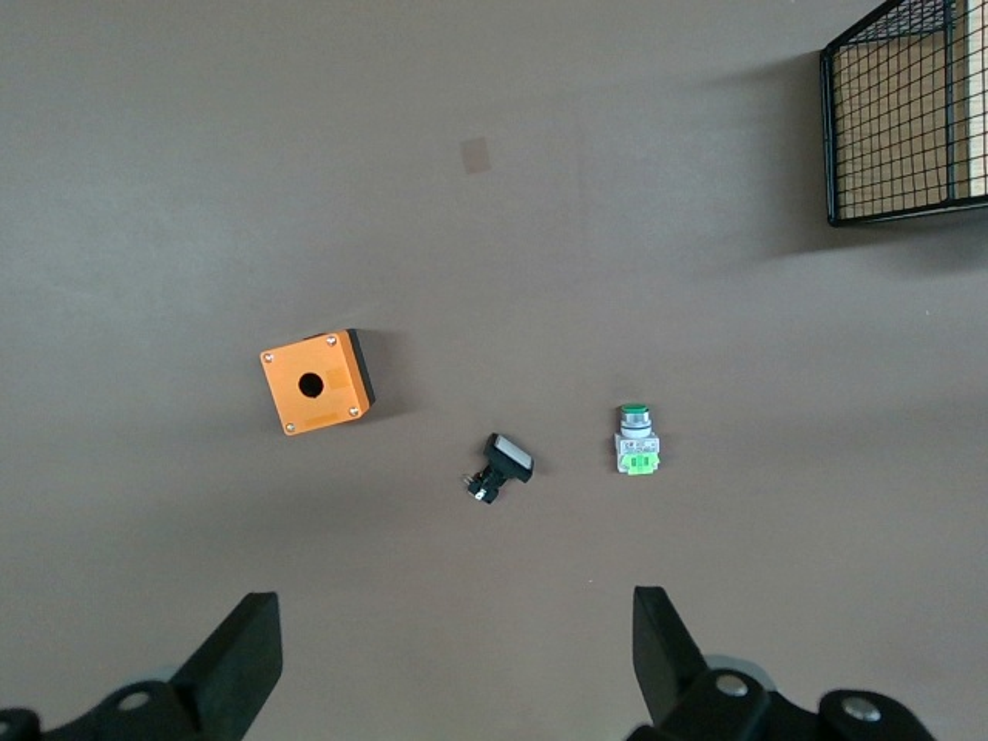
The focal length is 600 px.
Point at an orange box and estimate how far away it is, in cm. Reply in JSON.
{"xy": [317, 374], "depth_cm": 51.3}
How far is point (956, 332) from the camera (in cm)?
57.1
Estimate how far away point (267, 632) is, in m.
0.144
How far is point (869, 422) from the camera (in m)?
0.585
